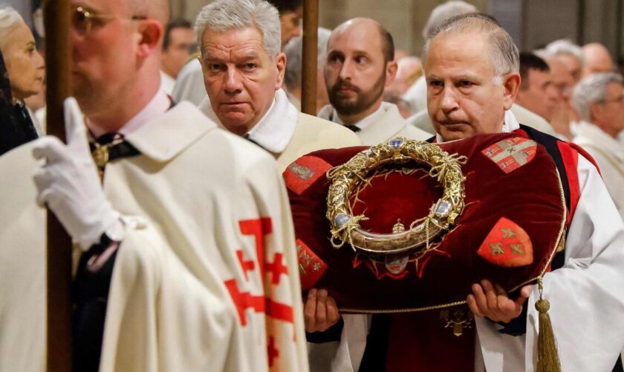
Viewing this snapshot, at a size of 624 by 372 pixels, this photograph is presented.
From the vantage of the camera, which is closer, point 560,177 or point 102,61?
point 102,61

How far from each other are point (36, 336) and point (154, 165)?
1.74ft

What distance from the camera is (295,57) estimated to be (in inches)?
410

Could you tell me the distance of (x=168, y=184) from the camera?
5.08 m

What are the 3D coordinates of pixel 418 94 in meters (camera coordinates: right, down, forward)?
(0.67, -0.57, 12.67)

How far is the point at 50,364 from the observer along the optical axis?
4824mm

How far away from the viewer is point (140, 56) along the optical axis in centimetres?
505

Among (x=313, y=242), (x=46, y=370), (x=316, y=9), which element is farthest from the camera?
(x=316, y=9)

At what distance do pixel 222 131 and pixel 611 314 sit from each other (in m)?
1.78

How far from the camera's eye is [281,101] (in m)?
7.14

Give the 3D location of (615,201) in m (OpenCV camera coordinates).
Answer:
(1.89, 0.10, 12.56)

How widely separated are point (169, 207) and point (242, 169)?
0.23 meters

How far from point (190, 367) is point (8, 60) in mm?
2226

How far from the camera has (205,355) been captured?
495 cm

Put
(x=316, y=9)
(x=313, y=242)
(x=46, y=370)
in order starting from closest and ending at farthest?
(x=46, y=370) < (x=313, y=242) < (x=316, y=9)

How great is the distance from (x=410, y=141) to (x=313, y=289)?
1.98ft

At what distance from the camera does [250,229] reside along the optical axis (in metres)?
5.11

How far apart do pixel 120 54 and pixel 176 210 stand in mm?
413

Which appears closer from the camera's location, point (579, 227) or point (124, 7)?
point (124, 7)

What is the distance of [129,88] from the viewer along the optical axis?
16.5 feet

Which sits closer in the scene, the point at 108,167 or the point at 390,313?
the point at 108,167

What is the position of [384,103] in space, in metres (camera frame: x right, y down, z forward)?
(0.34, -0.39, 9.51)

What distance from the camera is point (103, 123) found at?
5083 millimetres
